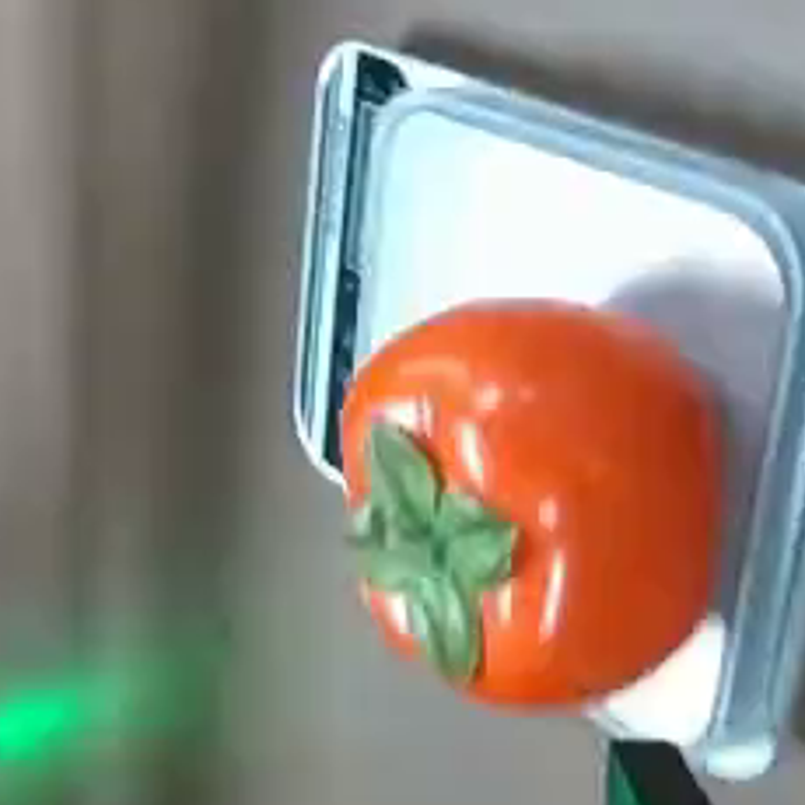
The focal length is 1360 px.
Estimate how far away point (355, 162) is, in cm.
41.4
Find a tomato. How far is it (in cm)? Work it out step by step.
Location: (533, 446)
Endpoints: (533, 302), (533, 705)
Size in pixels = 705 - 302 = 403 px
Physical size ≈ 8.0 cm
Distance from the camera = focal length · physical size / size in pixels = 1360 · 8.0 / 403 = 27.0 cm
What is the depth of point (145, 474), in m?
0.63
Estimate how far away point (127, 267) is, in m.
0.61
